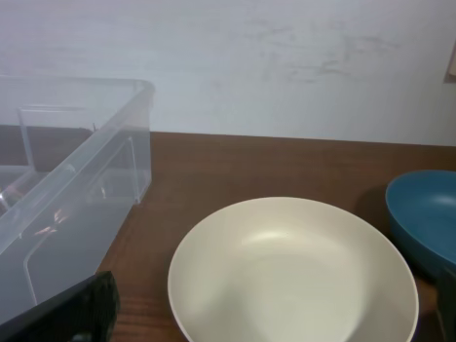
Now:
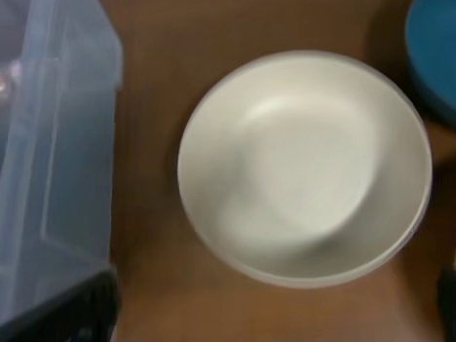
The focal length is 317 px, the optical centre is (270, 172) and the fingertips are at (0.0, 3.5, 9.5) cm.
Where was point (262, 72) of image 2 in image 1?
[260, 204]
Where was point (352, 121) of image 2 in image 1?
[341, 261]
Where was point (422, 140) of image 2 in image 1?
[410, 279]
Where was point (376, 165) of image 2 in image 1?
[364, 303]
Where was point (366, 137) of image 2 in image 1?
[355, 277]
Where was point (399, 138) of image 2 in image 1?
[388, 276]
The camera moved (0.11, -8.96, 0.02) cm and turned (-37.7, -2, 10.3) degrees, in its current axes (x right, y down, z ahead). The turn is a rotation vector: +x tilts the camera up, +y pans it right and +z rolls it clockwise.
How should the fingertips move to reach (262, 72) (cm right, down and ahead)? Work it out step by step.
Same point in image 1: (260, 204)
Lens distortion: small
Corrected for the turn = (260, 204) rotated by (37.7, 2, -10.3) degrees = (256, -24)
Parallax in y = -24 - 72 = -96 px
Pixels from centre = -24 - 172 = -196 px
Depth = (focal length · move down - pixels from centre · move ahead) / parallax = (317 · (-8.96) - (-196) · 0.02) / (-96) = (-2840.32 - (-3.92)) / (-96) = -2836.4 / (-96) = 29.5 cm
Right of the camera = (x - centre x) · depth / focal length = (262 - 270) · 29.5 / 317 = -0.7 cm
Down from the camera = (y - centre y) · depth / focal length = (72 - 172) · 29.5 / 317 = -9.3 cm
Offset = (right, down, depth) - fingertips = (-0.7, -9.3, 29.5) - (0.0, 3.5, 9.5) = (-0.7, -12.8, 20.0) cm
Between the fingers? no
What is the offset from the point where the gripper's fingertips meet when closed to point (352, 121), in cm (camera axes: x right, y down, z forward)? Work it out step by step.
Same point in image 1: (341, 261)
Lens distortion: small
Corrected for the turn = (341, 261) rotated by (37.7, 2, -10.3) degrees = (353, 28)
Parallax in y = 28 - 121 = -93 px
Pixels from centre = 28 - 172 = -144 px
Depth = (focal length · move down - pixels from centre · move ahead) / parallax = (317 · (-8.96) - (-144) · 0.02) / (-93) = (-2840.32 - (-2.88)) / (-93) = -2837.44 / (-93) = 30.5 cm
Right of the camera = (x - centre x) · depth / focal length = (352 - 270) · 30.5 / 317 = 7.9 cm
Down from the camera = (y - centre y) · depth / focal length = (121 - 172) · 30.5 / 317 = -4.9 cm
Offset = (right, down, depth) - fingertips = (7.9, -4.9, 30.5) - (0.0, 3.5, 9.5) = (7.9, -8.4, 21.0) cm
Between the fingers? no
